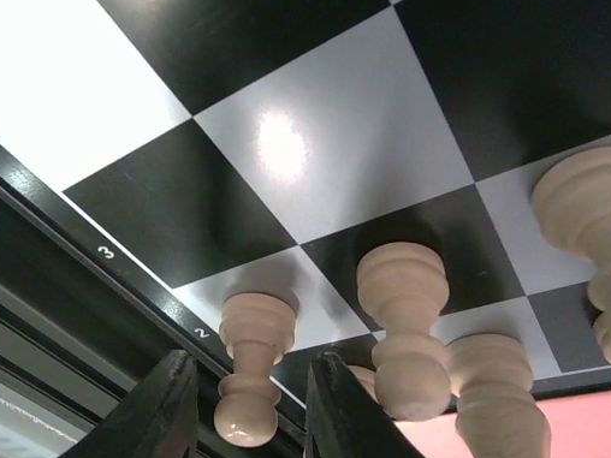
[request] whats the distance gripper tips -> the cream-white pawn at column 402, row 278
[reply] About 0.036 m
